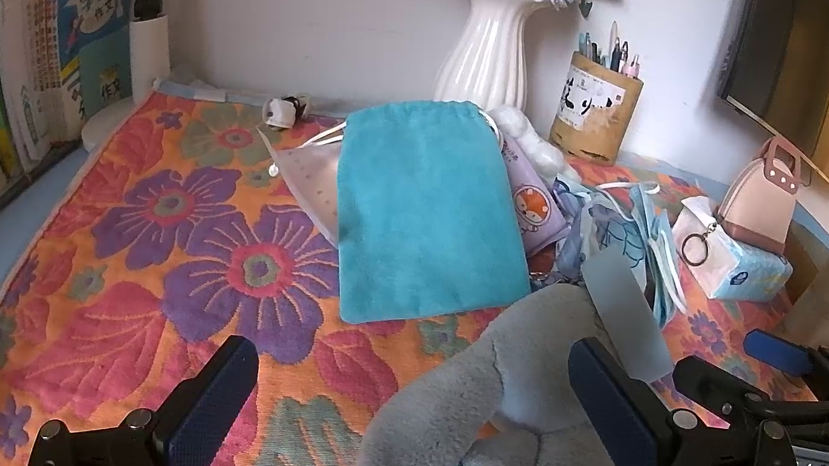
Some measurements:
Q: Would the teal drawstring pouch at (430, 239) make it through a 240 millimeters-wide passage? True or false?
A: true
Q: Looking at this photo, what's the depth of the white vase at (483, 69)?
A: about 294 millimeters
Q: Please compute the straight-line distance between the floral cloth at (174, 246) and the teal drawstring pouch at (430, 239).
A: about 152 millimeters
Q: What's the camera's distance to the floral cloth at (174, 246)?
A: about 189 millimeters
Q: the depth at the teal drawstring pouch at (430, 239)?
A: about 207 millimeters
